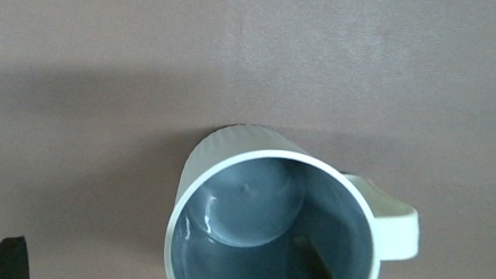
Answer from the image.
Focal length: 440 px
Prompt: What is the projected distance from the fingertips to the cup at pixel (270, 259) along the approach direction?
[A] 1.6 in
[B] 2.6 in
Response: B

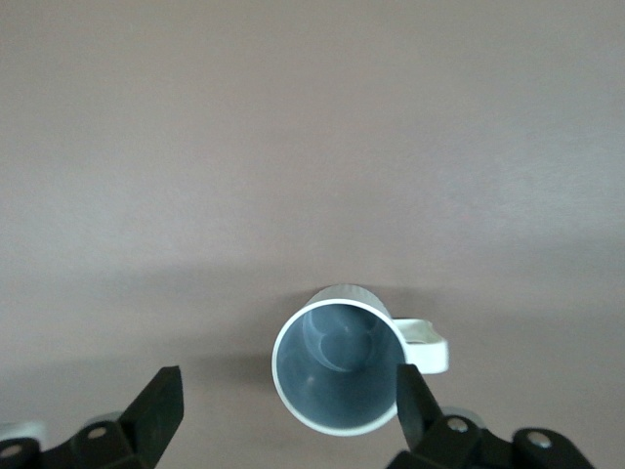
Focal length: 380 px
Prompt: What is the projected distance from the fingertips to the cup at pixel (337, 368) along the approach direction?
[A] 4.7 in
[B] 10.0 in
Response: A

